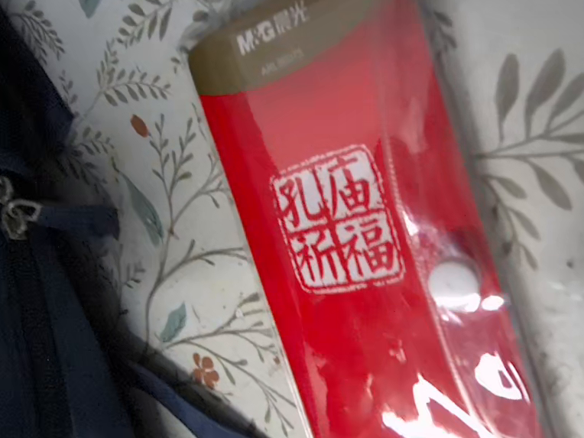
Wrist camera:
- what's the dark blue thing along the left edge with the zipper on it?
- looks like a bag or some zipped fabric
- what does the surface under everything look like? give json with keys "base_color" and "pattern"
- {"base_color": "off-white", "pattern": "leaves, branches and small flowers"}
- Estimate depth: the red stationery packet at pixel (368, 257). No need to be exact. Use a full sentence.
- The depth at the red stationery packet at pixel (368, 257) is 14 cm.
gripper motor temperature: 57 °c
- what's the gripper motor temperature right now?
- 57 °c
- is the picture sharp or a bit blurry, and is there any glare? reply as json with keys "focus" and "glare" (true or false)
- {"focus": "a bit blurry", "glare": true}
